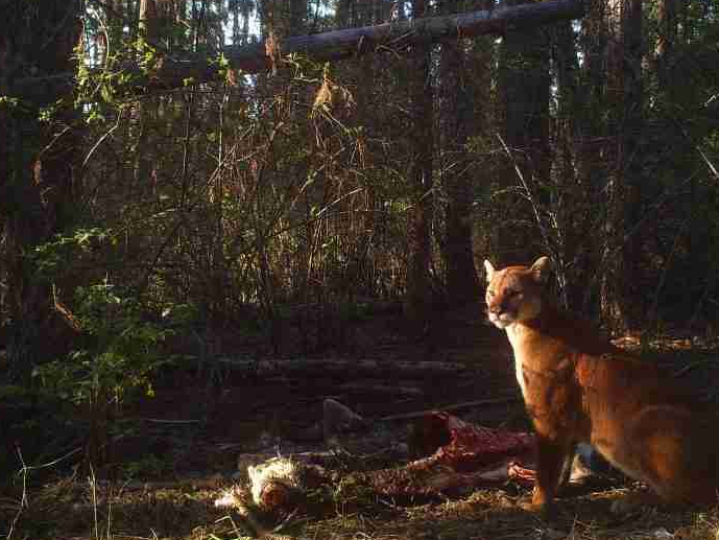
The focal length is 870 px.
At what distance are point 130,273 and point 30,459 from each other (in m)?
1.68

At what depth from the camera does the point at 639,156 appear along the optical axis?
8.22 metres

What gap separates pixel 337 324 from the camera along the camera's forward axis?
9199mm

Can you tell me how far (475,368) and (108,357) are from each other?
4410mm

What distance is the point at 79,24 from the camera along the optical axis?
727cm

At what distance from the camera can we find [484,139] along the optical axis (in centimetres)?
940

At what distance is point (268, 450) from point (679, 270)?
540 centimetres

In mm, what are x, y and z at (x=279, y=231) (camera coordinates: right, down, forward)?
(-730, -351, 7919)

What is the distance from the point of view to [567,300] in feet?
26.8

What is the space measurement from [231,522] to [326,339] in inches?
163

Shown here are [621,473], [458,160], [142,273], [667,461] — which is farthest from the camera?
[458,160]

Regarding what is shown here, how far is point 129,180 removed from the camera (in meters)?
7.66

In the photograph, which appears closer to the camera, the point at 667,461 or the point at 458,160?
the point at 667,461

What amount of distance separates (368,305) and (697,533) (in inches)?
242

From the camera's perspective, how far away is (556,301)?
629cm

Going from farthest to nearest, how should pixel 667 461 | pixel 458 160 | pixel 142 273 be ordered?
pixel 458 160 > pixel 142 273 > pixel 667 461

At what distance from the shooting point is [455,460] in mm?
5941

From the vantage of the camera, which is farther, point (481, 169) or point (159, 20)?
point (481, 169)

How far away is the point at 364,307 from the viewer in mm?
9762

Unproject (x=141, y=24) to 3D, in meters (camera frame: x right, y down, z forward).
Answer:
(-1.66, -1.87, 6.66)

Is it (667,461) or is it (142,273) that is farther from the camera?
(142,273)

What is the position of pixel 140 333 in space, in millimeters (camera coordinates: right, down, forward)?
(-1453, 422, 5777)

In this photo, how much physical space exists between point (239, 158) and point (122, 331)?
237 centimetres
